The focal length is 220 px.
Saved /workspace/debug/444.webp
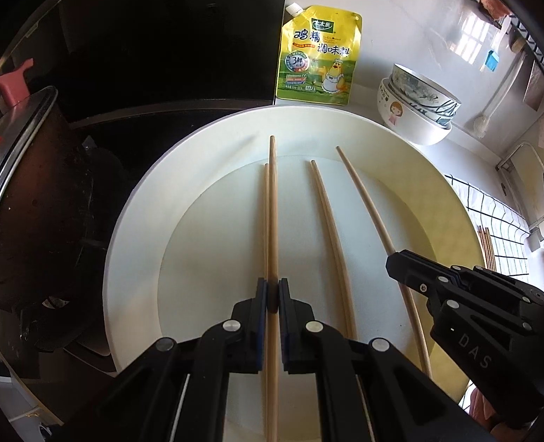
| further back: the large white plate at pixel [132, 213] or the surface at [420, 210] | surface at [420, 210] |
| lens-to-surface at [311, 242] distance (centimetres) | 17.1 |
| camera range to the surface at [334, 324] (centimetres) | 14.2 |
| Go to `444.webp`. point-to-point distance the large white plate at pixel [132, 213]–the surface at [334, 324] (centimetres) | 15.9 |
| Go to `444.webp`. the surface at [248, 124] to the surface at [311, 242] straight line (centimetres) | 11.0 |
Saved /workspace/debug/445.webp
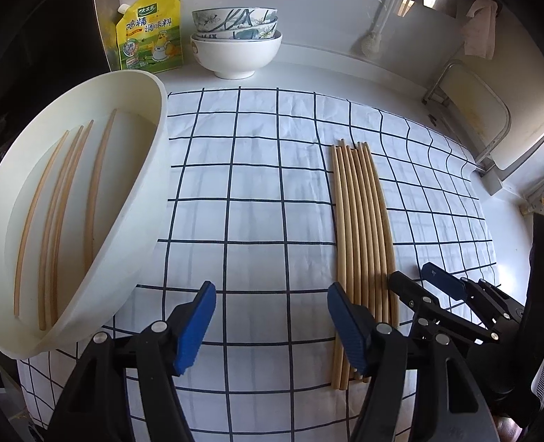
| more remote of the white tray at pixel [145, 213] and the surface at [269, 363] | surface at [269, 363] |
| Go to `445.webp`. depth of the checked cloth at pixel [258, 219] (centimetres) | 17.6 |
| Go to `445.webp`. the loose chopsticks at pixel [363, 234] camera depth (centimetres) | 17.9 |
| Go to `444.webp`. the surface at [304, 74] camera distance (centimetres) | 27.1 |
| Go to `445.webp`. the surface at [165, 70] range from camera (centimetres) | 28.4 |
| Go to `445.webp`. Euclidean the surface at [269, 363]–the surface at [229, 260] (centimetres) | 8.3 |
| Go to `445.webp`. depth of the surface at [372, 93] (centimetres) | 32.4 |
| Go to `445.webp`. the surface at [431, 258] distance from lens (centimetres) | 18.4 |
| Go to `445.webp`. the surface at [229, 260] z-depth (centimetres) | 15.8 |
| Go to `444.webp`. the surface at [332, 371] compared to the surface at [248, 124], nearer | surface at [332, 371] |
